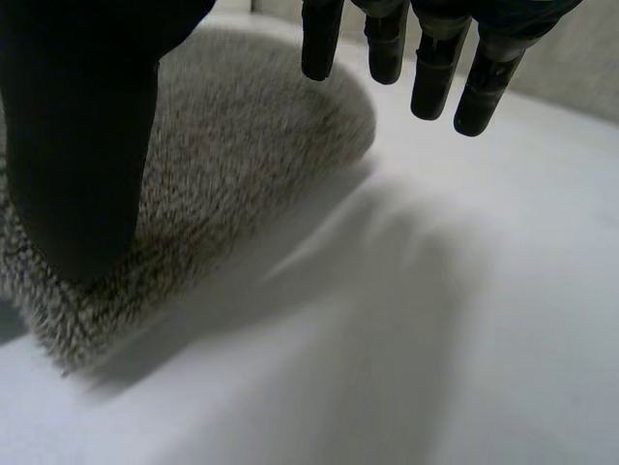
Determine whether the spot at pixel (545, 125) is located at a distance greater than 0.2 metres from the camera.

yes

At what distance from the camera does the spot at pixel (357, 53) appear, in m?

The camera is 0.673 metres from the spot at pixel (357, 53).

Which of the spot at pixel (472, 40) and the spot at pixel (601, 44) is at the greater distance from the camera?

That would be the spot at pixel (472, 40).

What distance is there between the spot at pixel (357, 53) and the spot at pixel (472, 40), in m?

About 0.190 metres.

From the camera, how far is the spot at pixel (534, 96), in m?

0.554 metres from the camera.

Distance of the spot at pixel (593, 32) from the lens, in m?

The camera is 0.490 metres from the spot at pixel (593, 32).

Find the depth of the spot at pixel (417, 46). I need it in m.

It's about 0.640 metres away.

